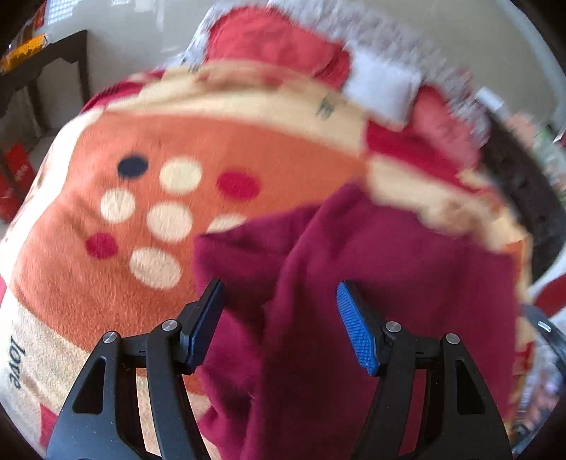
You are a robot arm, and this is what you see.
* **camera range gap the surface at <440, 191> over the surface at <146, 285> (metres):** 0.102
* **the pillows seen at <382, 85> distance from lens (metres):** 0.498
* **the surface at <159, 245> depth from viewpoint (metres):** 0.153
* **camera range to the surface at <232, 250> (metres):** 0.138
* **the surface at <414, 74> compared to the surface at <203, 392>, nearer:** surface at <203, 392>
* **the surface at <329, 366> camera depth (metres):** 0.108
